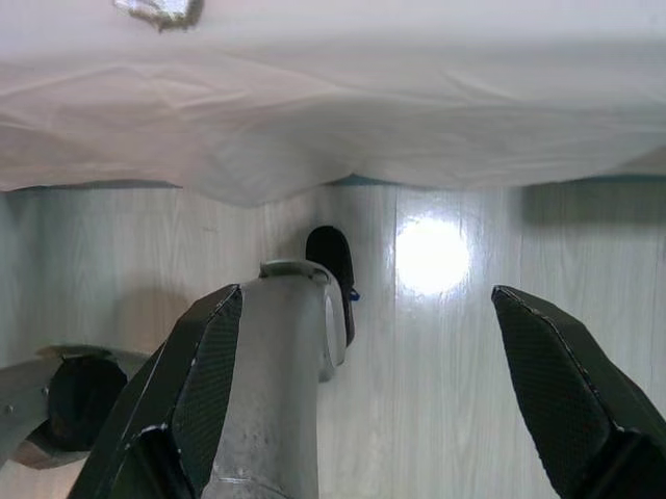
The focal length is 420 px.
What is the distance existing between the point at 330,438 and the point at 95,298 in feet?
1.490

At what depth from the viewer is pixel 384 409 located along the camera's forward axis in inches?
26.01

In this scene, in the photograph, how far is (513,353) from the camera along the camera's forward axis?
10.2cm

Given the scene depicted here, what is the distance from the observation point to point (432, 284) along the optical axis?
0.641 m

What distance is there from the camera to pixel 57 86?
0.837 feet

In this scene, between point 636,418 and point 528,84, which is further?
point 528,84

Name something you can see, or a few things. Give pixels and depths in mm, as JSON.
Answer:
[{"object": "wooden floor", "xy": [449, 343], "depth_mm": 645}]

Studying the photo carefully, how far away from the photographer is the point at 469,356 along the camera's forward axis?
0.642m

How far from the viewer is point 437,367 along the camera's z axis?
648 mm

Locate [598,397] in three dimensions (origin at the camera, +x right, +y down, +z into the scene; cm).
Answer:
(4.4, 2.6, 7.0)

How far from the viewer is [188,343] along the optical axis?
0.267 ft

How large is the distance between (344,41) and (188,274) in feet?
1.775

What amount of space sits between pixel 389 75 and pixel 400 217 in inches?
16.34

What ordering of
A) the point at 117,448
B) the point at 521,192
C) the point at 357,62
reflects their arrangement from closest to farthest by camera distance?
the point at 117,448
the point at 357,62
the point at 521,192

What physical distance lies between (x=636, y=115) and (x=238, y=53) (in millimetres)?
244

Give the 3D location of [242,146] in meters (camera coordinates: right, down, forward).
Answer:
(-0.072, -0.073, 0.324)

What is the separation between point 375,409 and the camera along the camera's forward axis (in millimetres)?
663
